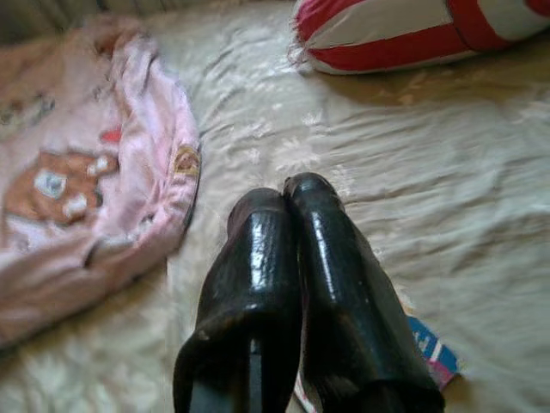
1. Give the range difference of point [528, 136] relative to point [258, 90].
Approximately -0.220 m.
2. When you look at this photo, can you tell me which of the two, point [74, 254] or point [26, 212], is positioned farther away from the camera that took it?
Point [26, 212].
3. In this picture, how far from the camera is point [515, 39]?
Approximately 0.673 m.
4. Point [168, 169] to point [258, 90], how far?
Approximately 0.306 m.
